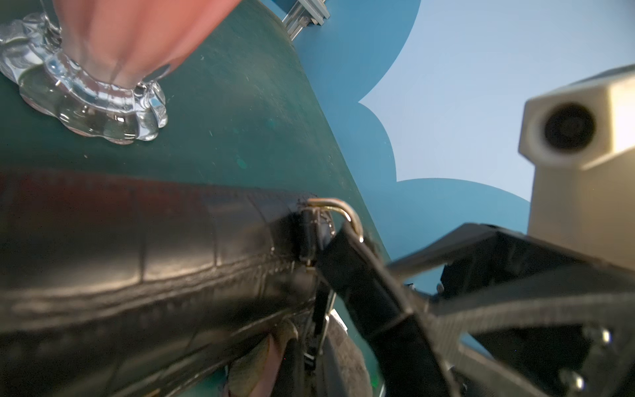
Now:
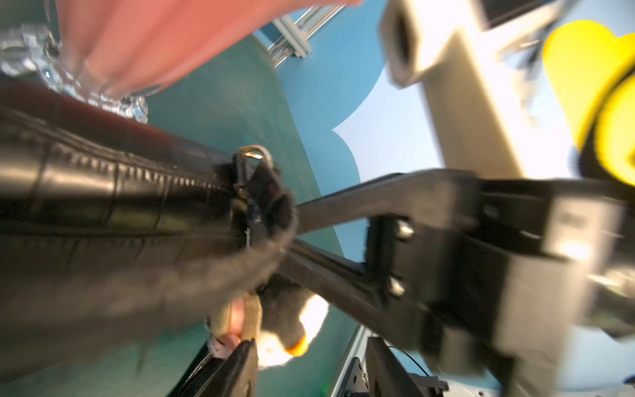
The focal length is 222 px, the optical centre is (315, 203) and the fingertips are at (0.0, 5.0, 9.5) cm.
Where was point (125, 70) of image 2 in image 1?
[131, 47]
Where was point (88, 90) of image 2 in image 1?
[97, 80]
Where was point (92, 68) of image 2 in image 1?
[96, 50]
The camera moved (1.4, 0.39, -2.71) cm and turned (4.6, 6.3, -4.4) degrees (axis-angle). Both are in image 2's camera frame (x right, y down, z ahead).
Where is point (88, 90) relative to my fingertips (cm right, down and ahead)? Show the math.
In image 1: (97, 80)
Lens distortion: small
Without the rotation = (97, 80) rotated by (-4.6, -6.3, 4.4) degrees = (66, 71)
Shift in x = 66 - 88 = -22 px
Pixels from centre = 66 - 315 = -249 px
Depth = (focal length * move right - pixels from centre * move ahead) / shift = (222 * 1.4 - (-249) * (-2.71)) / (-22) = (310.8 - 674.79) / (-22) = -363.99 / (-22) = 16.5 cm
Right of the camera ~ -16.9 cm
Down from the camera ~ -7.9 cm
From the fingertips = (right, down, depth) - fingertips = (-16.9, -7.9, 16.5) - (0.0, 5.0, 9.5) = (-16.9, -12.9, 7.0) cm
Would closing now pinch that exact spot? no
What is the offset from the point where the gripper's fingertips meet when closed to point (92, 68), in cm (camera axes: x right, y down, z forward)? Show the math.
In image 1: (96, 50)
Lens distortion: small
Without the rotation = (96, 50) rotated by (-4.6, -6.3, 4.4) degrees = (70, 41)
Shift in y = 41 - 68 = -27 px
Pixels from centre = 41 - 203 = -162 px
Depth = (focal length * move down - pixels from centre * move ahead) / shift = (222 * 0.39 - (-162) * (-2.71)) / (-27) = (86.58 - 439.02) / (-27) = -352.44 / (-27) = 13.1 cm
Right of the camera ~ -13.1 cm
Down from the camera ~ -7.5 cm
From the fingertips = (right, down, depth) - fingertips = (-13.1, -7.5, 13.1) - (0.0, 5.0, 9.5) = (-13.1, -12.5, 3.6) cm
Would closing now pinch that exact spot? no
